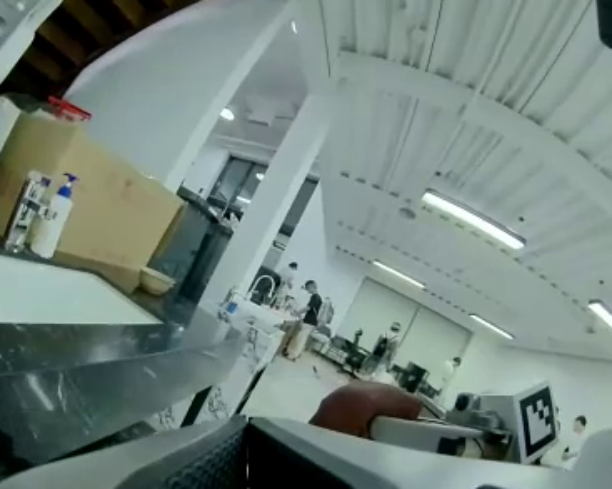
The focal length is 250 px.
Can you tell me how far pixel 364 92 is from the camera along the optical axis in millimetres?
2261

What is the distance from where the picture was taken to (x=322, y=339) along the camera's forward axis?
5.161 m

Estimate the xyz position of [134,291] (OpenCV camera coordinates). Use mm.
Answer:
(-438, 107, 543)

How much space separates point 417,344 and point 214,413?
4889 mm

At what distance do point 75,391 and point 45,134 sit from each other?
71.9cm

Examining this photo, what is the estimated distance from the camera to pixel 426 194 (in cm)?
262.3

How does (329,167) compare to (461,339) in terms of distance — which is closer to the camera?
(329,167)

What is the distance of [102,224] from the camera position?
621 mm

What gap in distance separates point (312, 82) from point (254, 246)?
4.754 feet

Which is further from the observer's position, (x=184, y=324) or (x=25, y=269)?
(x=184, y=324)

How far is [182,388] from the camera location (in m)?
0.409

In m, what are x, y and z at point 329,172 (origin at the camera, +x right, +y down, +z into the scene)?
(0.347, -1.031, 3.750)

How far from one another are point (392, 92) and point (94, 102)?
233.8 cm

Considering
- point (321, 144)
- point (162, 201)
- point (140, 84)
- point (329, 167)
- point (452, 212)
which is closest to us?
point (162, 201)

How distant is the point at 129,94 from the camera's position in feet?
4.276

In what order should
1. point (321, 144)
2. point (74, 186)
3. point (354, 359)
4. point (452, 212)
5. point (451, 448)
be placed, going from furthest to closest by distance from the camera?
point (354, 359)
point (452, 212)
point (321, 144)
point (74, 186)
point (451, 448)

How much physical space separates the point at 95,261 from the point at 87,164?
1.000ft

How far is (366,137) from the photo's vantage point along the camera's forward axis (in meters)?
2.835

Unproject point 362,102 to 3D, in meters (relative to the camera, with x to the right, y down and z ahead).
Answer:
(0.568, -1.343, 2.384)

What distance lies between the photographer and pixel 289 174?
1987mm

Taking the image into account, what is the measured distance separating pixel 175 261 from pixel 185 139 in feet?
2.476

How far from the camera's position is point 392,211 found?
3979 mm

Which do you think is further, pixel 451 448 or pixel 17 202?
pixel 17 202
